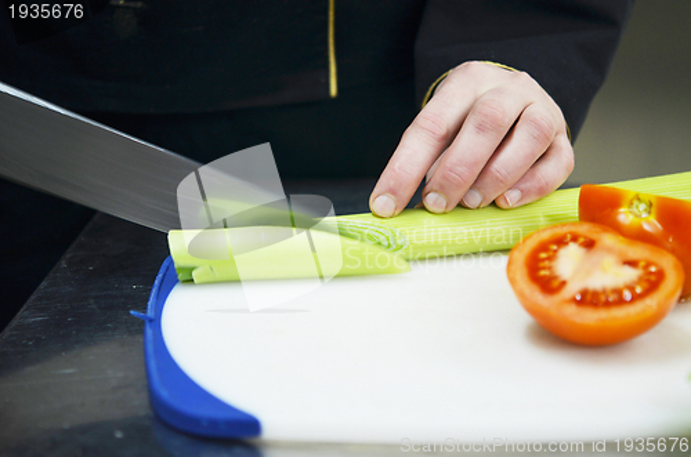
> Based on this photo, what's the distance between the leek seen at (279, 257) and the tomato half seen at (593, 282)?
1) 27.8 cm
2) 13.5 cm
2
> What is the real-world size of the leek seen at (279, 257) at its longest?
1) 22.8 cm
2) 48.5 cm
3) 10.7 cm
3
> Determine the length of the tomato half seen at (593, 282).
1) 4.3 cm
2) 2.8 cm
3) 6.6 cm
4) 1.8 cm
3
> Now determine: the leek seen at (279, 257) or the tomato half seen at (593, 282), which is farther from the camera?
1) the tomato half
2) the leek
2
